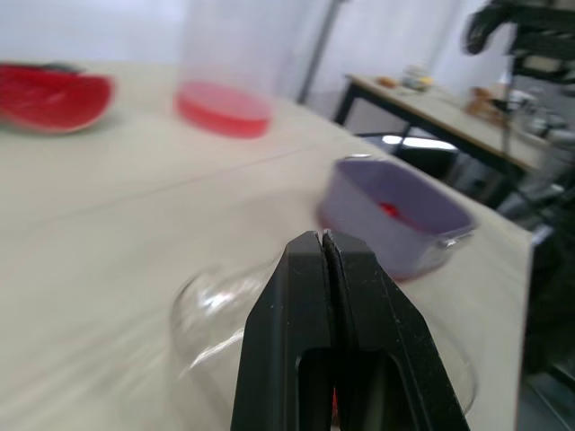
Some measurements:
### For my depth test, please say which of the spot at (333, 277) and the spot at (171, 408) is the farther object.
the spot at (171, 408)

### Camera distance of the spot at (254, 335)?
0.063 m

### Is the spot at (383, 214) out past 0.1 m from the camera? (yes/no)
yes

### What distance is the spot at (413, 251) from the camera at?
0.349 m

